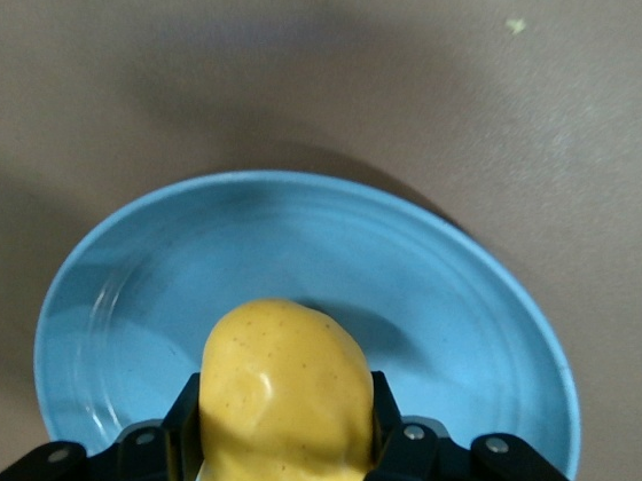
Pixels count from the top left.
Query: Under 3 inches from the camera, the potato at (284,399)? Reply YES or NO.
Result: NO
Query: I want to know how far the point at (620,131) is from the camera.
Result: 5.2 inches
Query: dist the light-blue plate at (454,290) to the point at (626,56)?
Result: 3.4 inches
Query: Distance, the point at (402,351) to the potato at (284,399)?
Result: 2.2 inches
Query: Where along the depth axis is the light-blue plate at (454,290), counting from the camera?
Result: 5.9 inches
Query: Is the distance from the camera to the point at (626,56) greater than the distance to the point at (150,278)? Reply YES or NO.
Result: NO
Query: Tell me the distance from the camera to the point at (402,351).
Result: 6.5 inches
Query: Please report the distance between the lens and the point at (145,56).
Result: 5.8 inches
